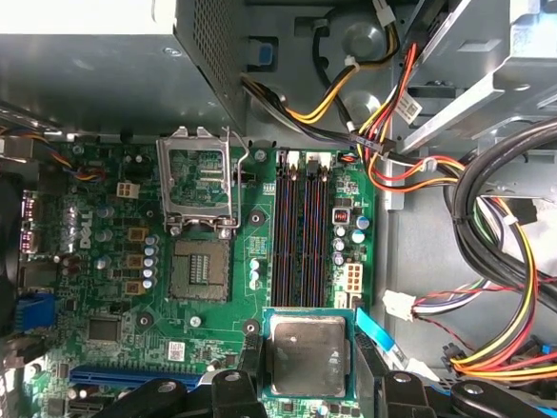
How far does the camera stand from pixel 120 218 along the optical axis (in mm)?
264

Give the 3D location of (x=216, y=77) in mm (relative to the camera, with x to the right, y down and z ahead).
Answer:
(-30, -63, 180)

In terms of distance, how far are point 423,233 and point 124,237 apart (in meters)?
0.209

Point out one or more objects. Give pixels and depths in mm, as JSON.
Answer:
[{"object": "socket", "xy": [200, 269], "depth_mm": 259}, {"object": "cpu", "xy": [306, 355], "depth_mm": 154}, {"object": "green motherboard", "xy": [120, 288], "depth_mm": 263}]

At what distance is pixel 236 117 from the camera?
9.19 inches

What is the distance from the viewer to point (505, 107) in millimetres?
156

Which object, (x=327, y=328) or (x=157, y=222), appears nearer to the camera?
(x=327, y=328)

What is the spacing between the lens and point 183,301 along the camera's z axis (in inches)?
10.22

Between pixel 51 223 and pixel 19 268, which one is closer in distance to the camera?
pixel 19 268

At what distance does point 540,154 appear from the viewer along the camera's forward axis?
209 millimetres

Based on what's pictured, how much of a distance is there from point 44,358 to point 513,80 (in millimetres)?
320

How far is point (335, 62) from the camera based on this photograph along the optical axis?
0.271m

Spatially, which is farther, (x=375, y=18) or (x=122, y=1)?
(x=375, y=18)

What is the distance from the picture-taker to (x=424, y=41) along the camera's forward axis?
21.1cm

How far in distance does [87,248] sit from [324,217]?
0.550 ft

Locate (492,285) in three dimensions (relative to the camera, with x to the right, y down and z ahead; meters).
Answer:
(0.131, 0.047, 0.228)

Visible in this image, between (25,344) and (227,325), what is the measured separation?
0.445 ft

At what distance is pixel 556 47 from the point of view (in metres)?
0.112
